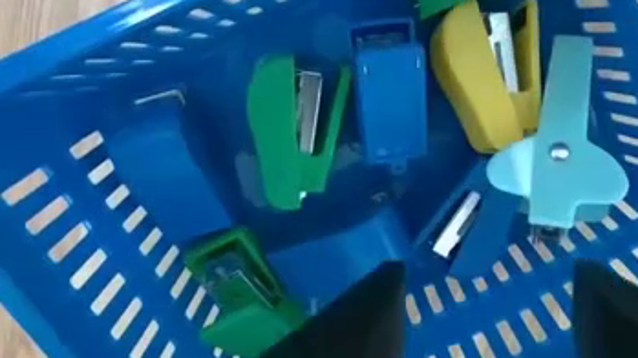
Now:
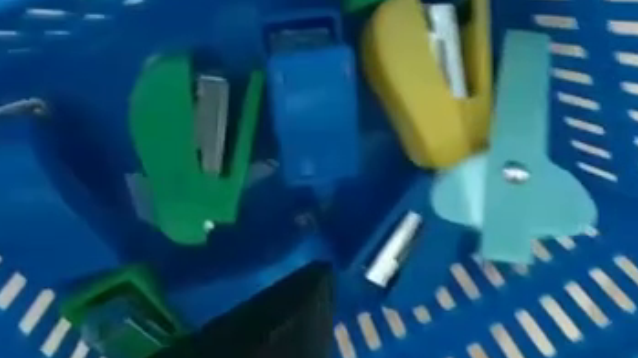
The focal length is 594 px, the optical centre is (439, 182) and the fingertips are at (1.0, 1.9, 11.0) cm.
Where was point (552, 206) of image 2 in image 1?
[591, 180]
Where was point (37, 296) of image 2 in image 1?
[169, 248]
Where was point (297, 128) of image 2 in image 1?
[376, 114]
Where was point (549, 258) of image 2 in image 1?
[594, 237]
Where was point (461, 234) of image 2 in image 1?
[515, 213]
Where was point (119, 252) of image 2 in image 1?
[233, 216]
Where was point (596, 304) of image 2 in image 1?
[637, 277]
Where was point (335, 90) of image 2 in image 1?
[408, 82]
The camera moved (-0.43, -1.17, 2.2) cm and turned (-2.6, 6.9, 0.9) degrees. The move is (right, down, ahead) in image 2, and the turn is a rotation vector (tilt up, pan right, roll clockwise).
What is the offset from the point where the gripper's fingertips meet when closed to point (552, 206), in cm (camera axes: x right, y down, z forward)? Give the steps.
In image 1: (591, 180)
Lens distortion: small
With the camera's turn undone = (591, 180) rotated by (2.6, -6.9, -0.9) degrees = (517, 152)
Parallax in y = 152 - 206 = -54 px
Pixels from centre = 152 - 182 = -30 px
Depth = (focal length * move down - pixels from centre * move ahead) / parallax = (594 * (-1.17) - (-30) * 2.2) / (-54) = (-694.98 - (-66)) / (-54) = -628.98 / (-54) = 11.6 cm
Right of the camera = (x - centre x) * depth / focal length = (552 - 439) * 11.6 / 594 = 2.2 cm
Down from the camera = (y - centre y) * depth / focal length = (206 - 182) * 11.6 / 594 = 0.5 cm
From the fingertips = (right, down, depth) - fingertips = (2.2, 0.5, 11.6) - (1.0, 1.9, 11.0) = (1.2, -1.4, 0.6) cm
If I closed now, would that point be between the fingertips? maybe
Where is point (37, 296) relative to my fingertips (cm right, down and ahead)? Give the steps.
In image 1: (169, 248)
Lens distortion: small
With the camera's turn undone = (169, 248) rotated by (2.6, -6.9, -0.9) degrees = (80, 229)
Parallax in y = 229 - 296 = -67 px
Pixels from centre = 229 - 182 = 47 px
Depth = (focal length * move down - pixels from centre * move ahead) / parallax = (594 * (-1.17) - 47 * 2.2) / (-67) = (-694.98 - 103.4) / (-67) = -798.38 / (-67) = 11.9 cm
Right of the camera = (x - centre x) * depth / focal length = (37 - 439) * 11.9 / 594 = -8.1 cm
Down from the camera = (y - centre y) * depth / focal length = (296 - 182) * 11.9 / 594 = 2.3 cm
From the fingertips = (right, down, depth) - fingertips = (-8.1, 2.3, 11.9) - (1.0, 1.9, 11.0) = (-9.1, 0.4, 0.9) cm
If I closed now, would that point be between the fingertips? no
